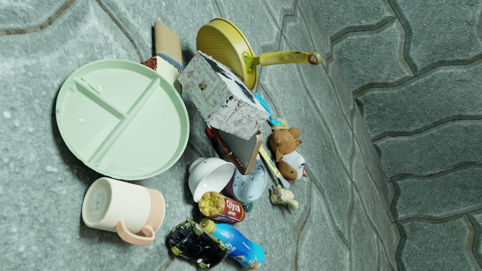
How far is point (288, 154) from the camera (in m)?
1.131
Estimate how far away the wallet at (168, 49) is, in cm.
82.4
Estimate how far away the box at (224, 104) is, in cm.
76.3
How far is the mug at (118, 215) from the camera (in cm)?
56.0
